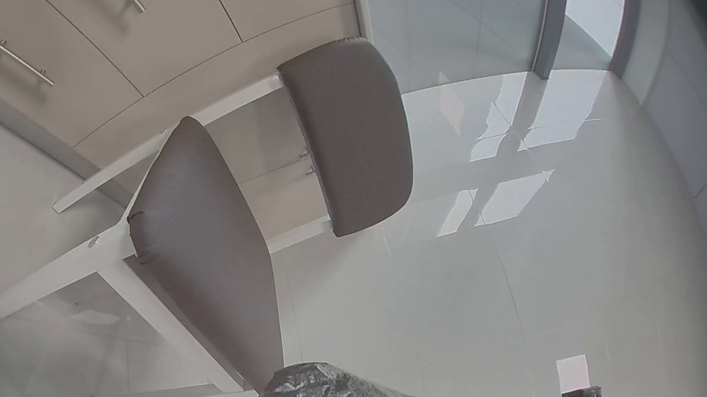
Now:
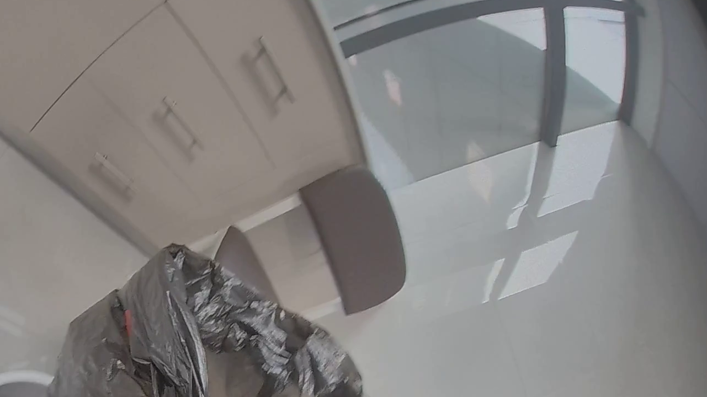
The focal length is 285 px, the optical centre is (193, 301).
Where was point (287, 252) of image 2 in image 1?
[258, 161]
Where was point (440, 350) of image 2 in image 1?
[431, 280]
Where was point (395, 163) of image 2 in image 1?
hidden
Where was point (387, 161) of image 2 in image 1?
hidden
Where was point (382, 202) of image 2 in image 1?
[389, 88]
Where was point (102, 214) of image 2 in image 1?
[17, 130]
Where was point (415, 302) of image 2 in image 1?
[402, 225]
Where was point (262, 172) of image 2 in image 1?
[226, 47]
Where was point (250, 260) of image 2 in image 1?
[214, 161]
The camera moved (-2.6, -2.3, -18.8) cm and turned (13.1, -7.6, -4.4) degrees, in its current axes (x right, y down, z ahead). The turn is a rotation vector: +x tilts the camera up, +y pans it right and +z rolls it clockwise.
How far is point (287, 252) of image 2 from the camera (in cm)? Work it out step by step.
Match in image 1: (258, 161)
Lens distortion: too large to triangulate
Depth ≈ 92.9 cm
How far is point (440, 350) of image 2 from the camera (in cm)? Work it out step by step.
Match in image 1: (431, 280)
Lens distortion: too large to triangulate
Depth ≈ 86.3 cm
